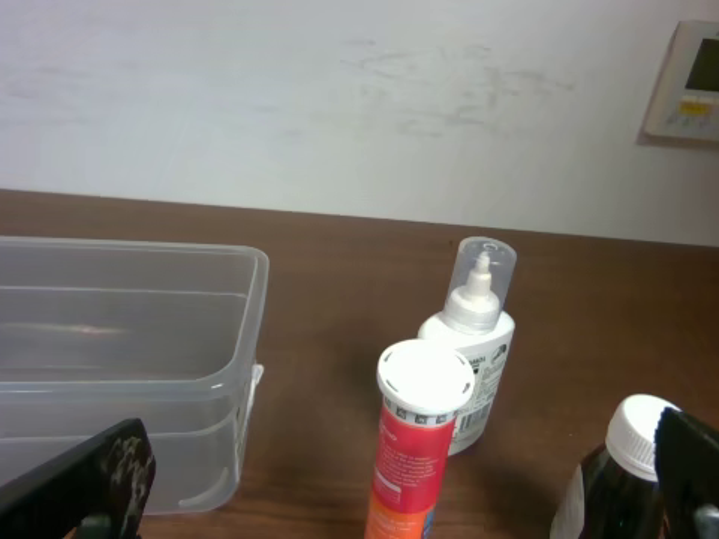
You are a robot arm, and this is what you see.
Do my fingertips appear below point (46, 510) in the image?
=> no
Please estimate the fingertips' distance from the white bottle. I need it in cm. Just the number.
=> 17.3
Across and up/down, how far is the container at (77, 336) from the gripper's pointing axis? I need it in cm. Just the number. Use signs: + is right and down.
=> (-20.7, 10.5)
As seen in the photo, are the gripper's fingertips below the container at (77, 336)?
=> yes
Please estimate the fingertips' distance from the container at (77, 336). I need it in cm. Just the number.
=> 30.8
